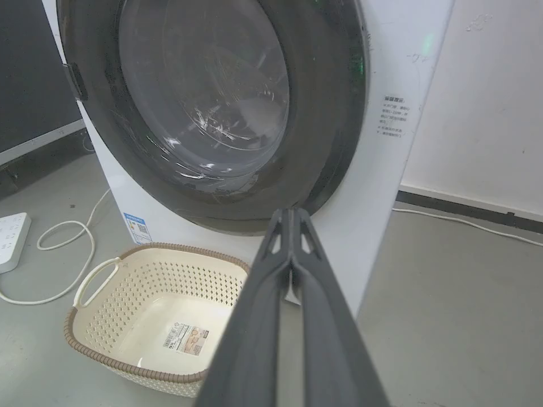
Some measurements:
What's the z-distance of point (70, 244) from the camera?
about 822 mm

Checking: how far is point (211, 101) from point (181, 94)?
about 61 mm

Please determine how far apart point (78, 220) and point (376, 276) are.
about 934 mm

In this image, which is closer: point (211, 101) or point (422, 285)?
point (211, 101)

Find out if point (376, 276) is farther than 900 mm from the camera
no

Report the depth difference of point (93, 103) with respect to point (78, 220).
about -434 mm

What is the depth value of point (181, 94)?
about 479 mm

